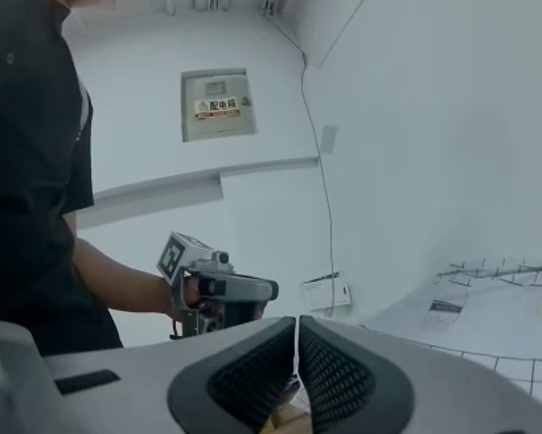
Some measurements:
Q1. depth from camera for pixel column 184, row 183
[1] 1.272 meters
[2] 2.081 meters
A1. 1

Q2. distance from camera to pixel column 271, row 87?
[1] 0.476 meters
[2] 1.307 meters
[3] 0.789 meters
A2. 2

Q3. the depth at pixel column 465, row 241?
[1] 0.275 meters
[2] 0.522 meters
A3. 2

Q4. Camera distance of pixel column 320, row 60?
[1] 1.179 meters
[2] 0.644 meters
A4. 1

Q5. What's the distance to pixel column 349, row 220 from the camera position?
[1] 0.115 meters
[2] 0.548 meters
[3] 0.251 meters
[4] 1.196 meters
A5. 4

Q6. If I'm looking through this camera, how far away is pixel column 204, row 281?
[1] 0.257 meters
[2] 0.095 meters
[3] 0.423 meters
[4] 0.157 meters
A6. 1

